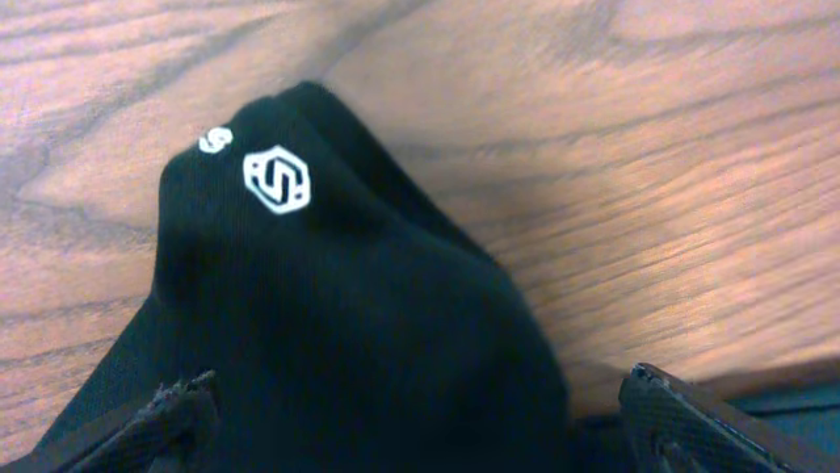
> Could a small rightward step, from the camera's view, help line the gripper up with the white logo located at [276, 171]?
No
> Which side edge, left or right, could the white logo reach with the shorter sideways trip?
Left
